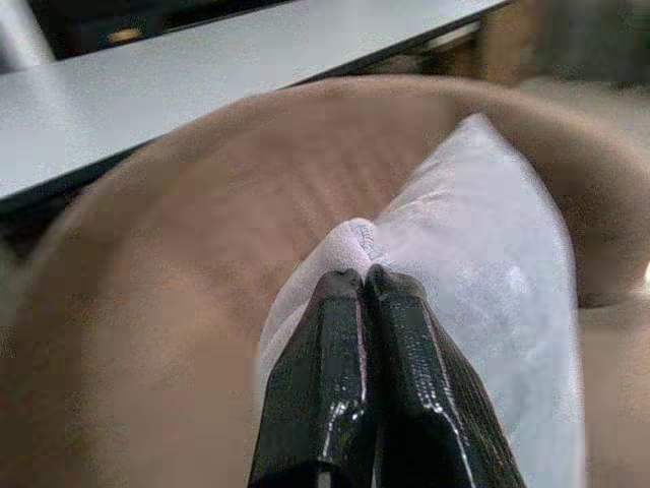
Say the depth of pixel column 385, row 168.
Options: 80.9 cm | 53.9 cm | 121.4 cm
53.9 cm
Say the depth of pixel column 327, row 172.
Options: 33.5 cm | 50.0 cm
50.0 cm
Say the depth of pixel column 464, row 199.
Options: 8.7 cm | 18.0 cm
18.0 cm
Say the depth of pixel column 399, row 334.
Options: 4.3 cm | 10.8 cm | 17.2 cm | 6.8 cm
6.8 cm
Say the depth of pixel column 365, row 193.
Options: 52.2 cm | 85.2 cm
52.2 cm
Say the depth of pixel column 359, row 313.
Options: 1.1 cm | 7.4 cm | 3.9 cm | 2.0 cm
7.4 cm
